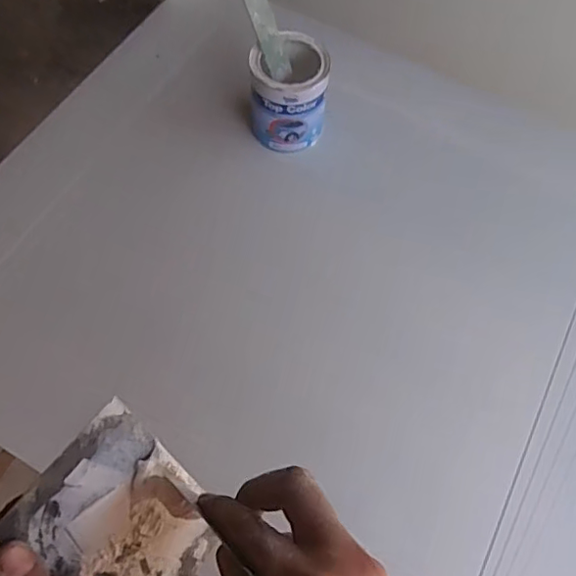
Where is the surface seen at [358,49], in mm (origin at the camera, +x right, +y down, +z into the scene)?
(147, -499, 1156)

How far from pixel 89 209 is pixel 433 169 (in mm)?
799

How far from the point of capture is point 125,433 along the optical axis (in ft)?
0.964

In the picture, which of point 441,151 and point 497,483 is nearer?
point 497,483

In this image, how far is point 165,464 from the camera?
1.005 ft

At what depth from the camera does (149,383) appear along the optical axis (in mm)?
798

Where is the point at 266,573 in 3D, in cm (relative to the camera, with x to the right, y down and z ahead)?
(-0.9, 11.9, 23.0)

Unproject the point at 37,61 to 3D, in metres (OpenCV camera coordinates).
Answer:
(-0.933, -0.845, 2.058)

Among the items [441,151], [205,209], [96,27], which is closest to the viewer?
[205,209]

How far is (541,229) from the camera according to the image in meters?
1.665

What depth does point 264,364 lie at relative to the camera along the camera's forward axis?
823mm

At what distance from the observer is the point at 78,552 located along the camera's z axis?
0.918 ft

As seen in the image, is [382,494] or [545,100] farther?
[545,100]

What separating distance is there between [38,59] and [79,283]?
5.439 ft

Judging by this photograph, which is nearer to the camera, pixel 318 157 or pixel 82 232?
pixel 82 232

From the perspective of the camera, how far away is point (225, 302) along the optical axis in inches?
33.44

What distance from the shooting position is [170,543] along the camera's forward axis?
0.317 m

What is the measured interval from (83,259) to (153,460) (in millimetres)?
551

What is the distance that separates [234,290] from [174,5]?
1.648ft

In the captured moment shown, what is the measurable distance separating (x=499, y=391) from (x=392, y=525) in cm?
21.8

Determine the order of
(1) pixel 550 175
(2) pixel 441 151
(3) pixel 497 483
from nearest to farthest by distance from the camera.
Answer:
(3) pixel 497 483 → (2) pixel 441 151 → (1) pixel 550 175

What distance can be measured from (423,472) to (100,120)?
2.230ft

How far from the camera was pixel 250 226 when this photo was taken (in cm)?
87.3
